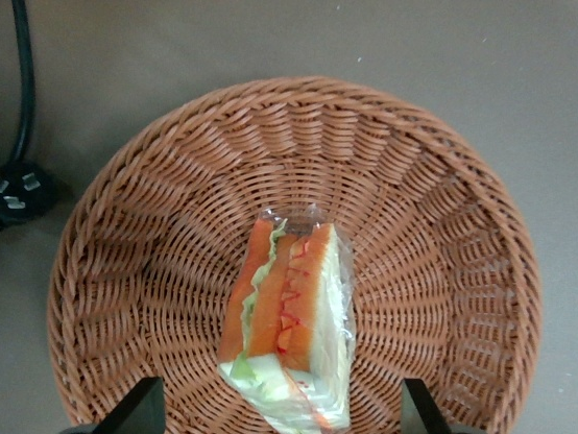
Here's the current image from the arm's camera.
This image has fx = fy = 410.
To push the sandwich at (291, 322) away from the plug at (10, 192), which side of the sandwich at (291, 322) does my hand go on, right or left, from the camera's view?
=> left
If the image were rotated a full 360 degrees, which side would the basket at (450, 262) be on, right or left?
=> right
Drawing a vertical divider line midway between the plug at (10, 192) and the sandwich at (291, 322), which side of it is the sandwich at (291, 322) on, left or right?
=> right
